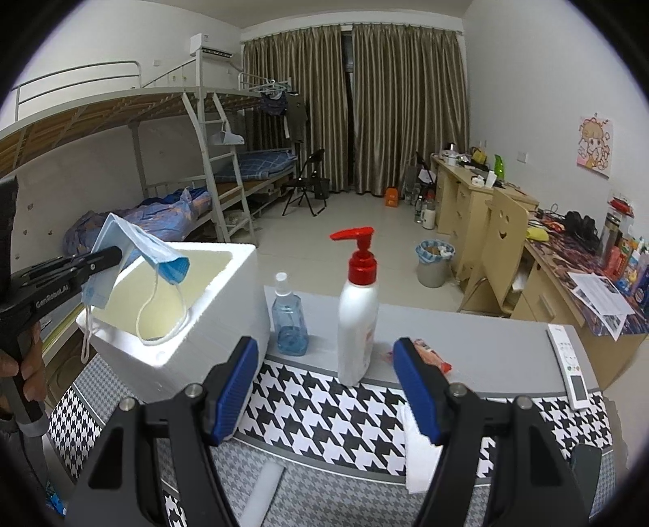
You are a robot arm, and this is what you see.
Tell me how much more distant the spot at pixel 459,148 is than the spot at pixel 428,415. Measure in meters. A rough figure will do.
around 2.7m

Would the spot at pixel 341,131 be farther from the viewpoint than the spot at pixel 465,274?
yes

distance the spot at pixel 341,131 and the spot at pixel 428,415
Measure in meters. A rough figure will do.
around 3.7m

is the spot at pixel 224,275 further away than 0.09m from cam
yes

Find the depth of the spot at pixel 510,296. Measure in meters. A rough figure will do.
around 0.8m

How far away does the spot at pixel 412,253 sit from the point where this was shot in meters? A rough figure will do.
around 2.1m

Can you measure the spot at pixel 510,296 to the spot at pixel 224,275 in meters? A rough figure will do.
around 1.0m

